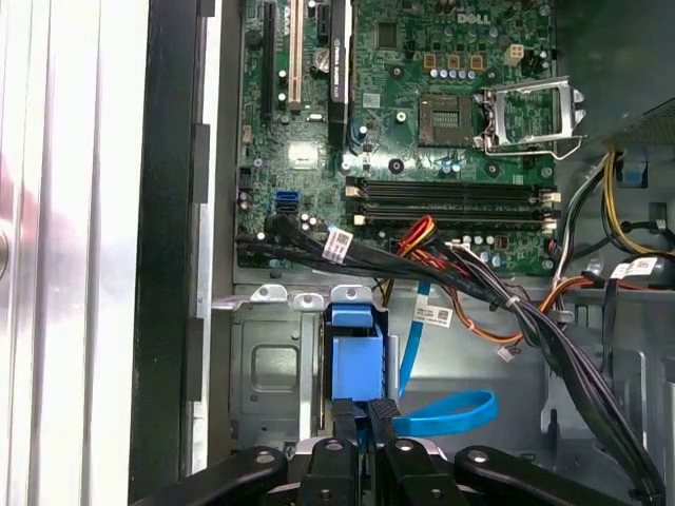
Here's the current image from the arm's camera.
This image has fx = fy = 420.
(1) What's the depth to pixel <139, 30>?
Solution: about 34.0 cm
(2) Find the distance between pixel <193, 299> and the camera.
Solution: about 16.1 cm
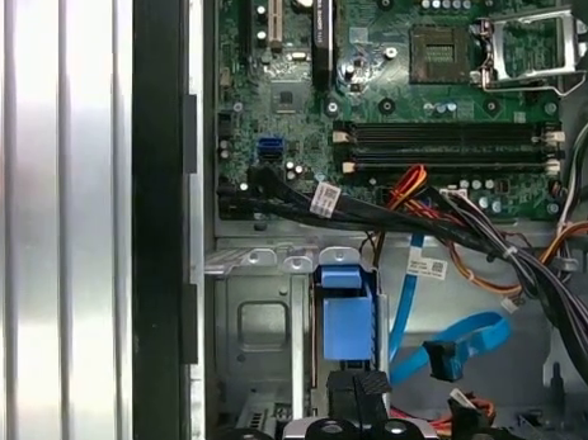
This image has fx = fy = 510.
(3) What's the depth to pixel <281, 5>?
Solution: about 34.2 cm
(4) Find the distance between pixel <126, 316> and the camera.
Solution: about 38.1 cm
